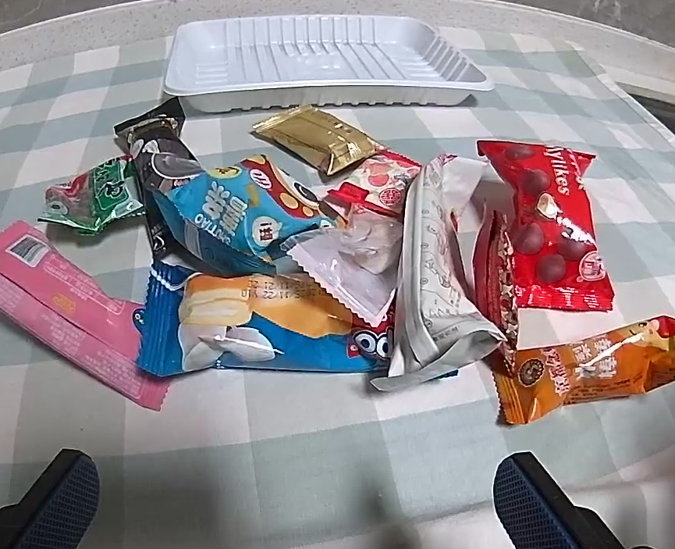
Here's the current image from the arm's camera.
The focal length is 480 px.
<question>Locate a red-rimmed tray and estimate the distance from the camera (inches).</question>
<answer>Not in frame.</answer>
<question>I'd like to know the distance between point (666, 155) and the red chocolate bag @ (552, 226).</question>
<answer>Roughly 15 inches.</answer>
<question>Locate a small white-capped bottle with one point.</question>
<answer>Not in view.</answer>
<question>Pick the nearer of the pink packet @ (61, 304) and point (405, 24).</question>
<answer>The pink packet @ (61, 304).</answer>
<question>What distance is the blue cake packet @ (256, 327) from the camera at?</question>
<answer>Roughly 9 inches.</answer>
